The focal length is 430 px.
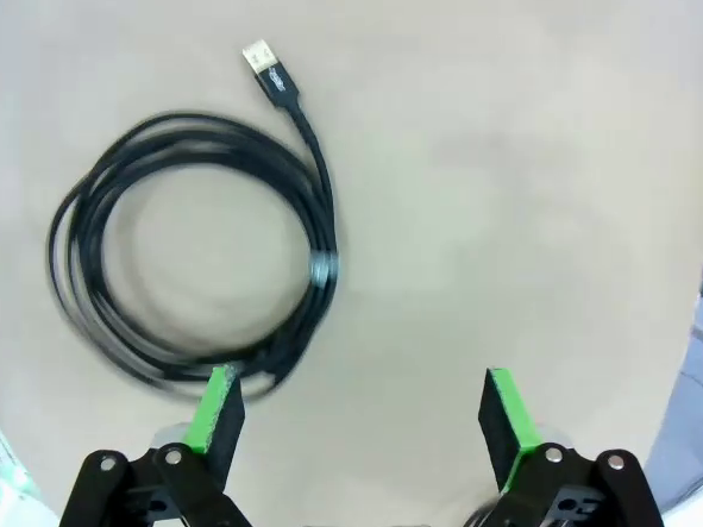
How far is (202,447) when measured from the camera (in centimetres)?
9.5

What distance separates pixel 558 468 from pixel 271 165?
0.171 meters

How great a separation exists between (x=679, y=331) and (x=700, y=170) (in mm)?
137

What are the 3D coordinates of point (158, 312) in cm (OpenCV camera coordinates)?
(-10.9, 2.7, 22.7)

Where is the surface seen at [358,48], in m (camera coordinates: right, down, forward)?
(0.004, -0.105, 0.193)

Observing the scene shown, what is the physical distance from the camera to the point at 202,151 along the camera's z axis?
19.8 cm

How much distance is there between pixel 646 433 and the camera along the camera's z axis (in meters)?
0.329

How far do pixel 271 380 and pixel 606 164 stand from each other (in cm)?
24.4

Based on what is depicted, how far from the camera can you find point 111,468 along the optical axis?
0.082 m

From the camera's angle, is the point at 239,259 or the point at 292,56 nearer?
the point at 292,56

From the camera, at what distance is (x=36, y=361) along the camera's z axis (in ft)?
0.746

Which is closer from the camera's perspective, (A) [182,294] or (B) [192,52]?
(B) [192,52]

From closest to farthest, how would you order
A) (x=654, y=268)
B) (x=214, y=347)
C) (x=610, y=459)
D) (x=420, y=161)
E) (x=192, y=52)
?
(x=610, y=459)
(x=192, y=52)
(x=420, y=161)
(x=214, y=347)
(x=654, y=268)

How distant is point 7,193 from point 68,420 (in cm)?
16.2

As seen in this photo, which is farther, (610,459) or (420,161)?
(420,161)

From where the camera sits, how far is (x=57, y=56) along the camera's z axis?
170mm

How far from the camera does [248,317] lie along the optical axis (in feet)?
0.770

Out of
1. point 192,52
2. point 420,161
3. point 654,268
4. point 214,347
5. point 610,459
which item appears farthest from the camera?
point 654,268

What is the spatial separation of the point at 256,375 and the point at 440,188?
0.488ft

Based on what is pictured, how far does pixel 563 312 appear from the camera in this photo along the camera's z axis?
0.858ft

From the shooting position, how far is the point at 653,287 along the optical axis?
26.8 centimetres

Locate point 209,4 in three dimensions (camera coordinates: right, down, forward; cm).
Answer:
(-6.8, -12.6, 17.5)

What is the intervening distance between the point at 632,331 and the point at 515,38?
228 millimetres
